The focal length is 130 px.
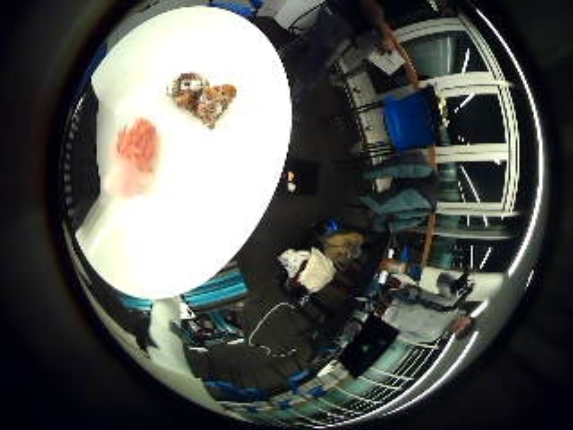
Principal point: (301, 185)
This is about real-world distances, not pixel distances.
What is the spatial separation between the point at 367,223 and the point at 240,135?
2328 mm

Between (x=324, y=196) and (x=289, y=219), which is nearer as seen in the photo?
(x=289, y=219)

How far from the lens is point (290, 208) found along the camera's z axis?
4.093 feet

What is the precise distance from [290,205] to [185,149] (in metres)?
1.058

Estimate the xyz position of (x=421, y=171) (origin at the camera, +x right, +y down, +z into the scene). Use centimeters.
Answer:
(94.5, -8.9, 84.6)

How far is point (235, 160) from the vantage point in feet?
1.041

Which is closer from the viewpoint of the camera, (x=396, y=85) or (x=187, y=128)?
(x=187, y=128)

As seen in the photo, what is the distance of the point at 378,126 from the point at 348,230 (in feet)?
6.427

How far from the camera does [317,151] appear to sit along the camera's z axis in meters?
1.481

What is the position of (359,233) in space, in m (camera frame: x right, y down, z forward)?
(0.471, 0.437, 1.046)

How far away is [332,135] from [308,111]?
0.424 m

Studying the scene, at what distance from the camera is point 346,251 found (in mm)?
1076

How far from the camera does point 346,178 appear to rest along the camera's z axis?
1774mm

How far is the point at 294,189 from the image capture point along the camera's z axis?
103.0cm

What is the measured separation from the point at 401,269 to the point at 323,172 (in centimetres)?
117.7

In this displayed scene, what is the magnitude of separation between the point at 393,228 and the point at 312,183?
2.945ft

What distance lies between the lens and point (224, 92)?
0.763 ft

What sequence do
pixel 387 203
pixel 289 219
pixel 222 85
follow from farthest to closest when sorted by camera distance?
pixel 289 219 → pixel 387 203 → pixel 222 85

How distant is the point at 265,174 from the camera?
366mm

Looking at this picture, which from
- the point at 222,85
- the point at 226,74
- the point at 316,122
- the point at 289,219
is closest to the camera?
the point at 222,85

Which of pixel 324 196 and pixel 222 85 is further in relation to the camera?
pixel 324 196

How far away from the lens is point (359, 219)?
1.941m

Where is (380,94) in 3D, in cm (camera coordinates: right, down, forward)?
(134.2, -153.9, 186.1)
